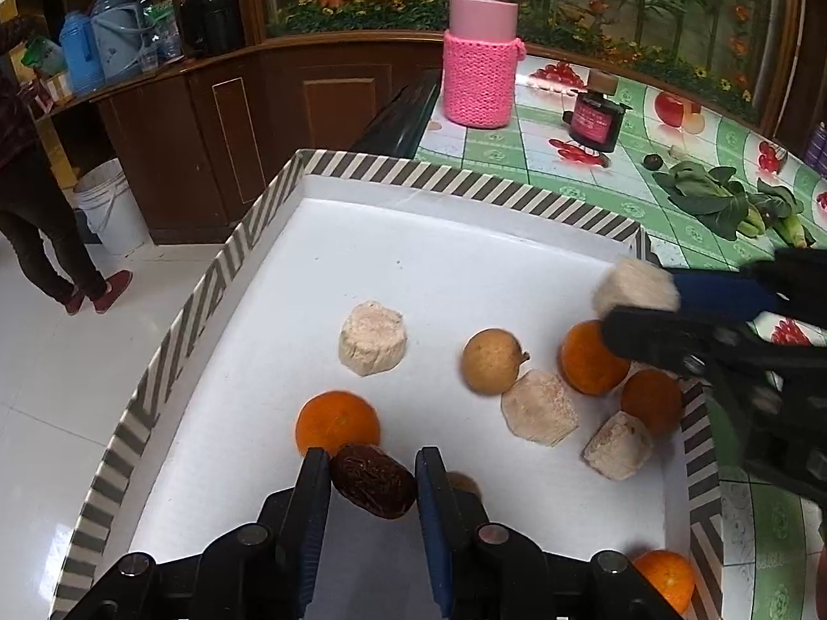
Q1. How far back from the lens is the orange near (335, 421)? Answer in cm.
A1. about 13.3 centimetres

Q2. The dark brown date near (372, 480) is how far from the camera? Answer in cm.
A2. about 11.3 centimetres

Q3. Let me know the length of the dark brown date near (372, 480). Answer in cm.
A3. about 2.8 centimetres

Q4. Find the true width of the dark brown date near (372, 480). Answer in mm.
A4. about 18 millimetres

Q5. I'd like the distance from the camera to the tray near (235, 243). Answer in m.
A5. about 0.170 metres

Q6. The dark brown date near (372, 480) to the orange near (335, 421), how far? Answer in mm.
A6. about 27 millimetres

